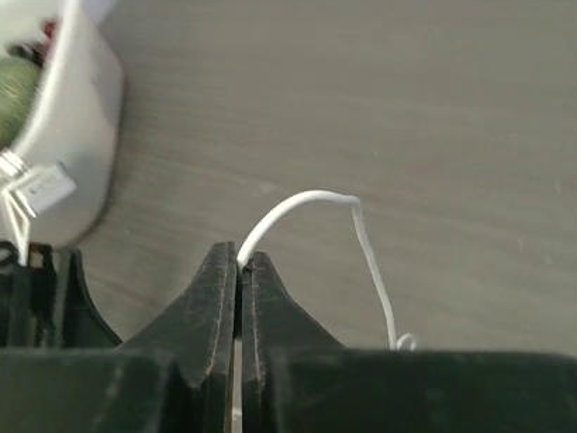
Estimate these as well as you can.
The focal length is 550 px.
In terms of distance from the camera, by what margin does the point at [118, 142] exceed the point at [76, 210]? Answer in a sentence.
It's 9.5 centimeters farther away.
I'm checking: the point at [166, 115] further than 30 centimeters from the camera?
yes
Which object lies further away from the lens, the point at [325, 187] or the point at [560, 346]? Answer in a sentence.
My answer is the point at [325, 187].
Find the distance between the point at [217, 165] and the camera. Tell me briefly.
58.0 centimeters or so.
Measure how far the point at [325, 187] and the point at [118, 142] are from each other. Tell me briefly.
28.4 centimeters or so.
